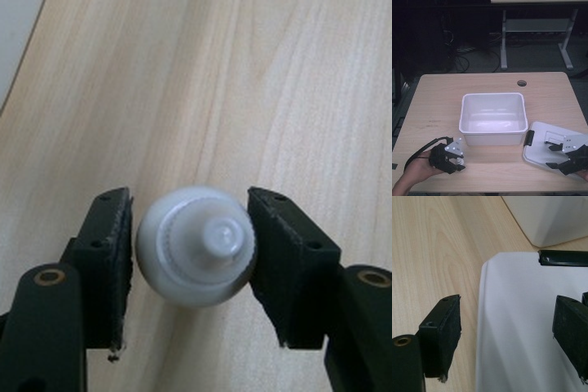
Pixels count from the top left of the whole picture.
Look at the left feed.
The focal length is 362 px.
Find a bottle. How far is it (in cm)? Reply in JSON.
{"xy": [196, 258], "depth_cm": 8.2}
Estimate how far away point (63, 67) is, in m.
0.151
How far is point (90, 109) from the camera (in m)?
0.148
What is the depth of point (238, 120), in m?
0.149
